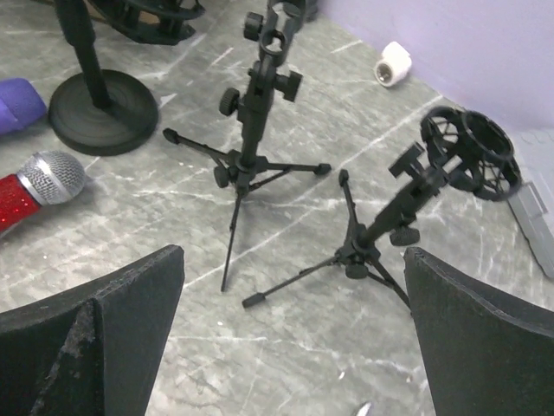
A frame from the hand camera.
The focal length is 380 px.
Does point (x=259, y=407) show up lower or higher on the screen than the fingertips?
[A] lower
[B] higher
[A] lower
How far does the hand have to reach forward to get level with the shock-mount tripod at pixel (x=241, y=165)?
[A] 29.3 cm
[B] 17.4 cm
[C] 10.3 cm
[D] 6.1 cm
[B] 17.4 cm
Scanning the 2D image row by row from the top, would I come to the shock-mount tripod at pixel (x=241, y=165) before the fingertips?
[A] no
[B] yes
[B] yes
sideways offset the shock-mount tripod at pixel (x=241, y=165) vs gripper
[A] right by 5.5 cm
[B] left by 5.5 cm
[B] left by 5.5 cm
